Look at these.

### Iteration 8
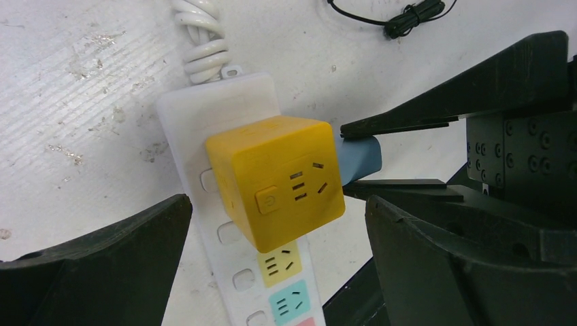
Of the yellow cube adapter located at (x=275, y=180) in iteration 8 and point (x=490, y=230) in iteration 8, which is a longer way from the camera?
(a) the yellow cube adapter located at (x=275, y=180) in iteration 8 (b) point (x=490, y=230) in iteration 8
(a)

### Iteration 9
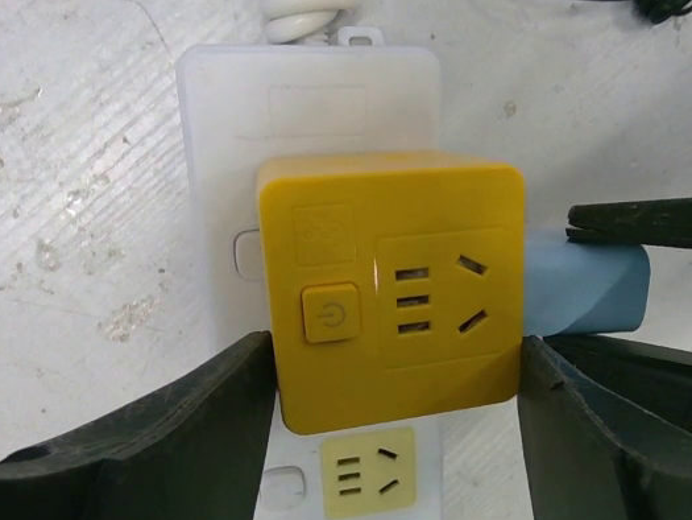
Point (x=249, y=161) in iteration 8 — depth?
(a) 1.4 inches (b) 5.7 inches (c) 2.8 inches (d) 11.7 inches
(b)
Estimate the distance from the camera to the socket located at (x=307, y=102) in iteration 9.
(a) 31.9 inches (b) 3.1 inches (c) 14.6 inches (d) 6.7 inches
(d)
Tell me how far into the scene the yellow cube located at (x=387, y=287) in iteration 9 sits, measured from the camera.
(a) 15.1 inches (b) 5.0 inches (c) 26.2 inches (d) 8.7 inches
(b)
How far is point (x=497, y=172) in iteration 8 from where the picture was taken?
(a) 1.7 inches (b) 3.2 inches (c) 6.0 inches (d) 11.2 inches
(c)
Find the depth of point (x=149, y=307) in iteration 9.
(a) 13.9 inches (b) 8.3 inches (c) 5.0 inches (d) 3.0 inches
(b)
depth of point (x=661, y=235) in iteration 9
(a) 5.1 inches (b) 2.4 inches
(a)
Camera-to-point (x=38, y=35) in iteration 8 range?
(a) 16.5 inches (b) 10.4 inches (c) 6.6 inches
(c)
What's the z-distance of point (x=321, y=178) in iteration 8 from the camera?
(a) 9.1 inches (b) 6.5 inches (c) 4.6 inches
(b)
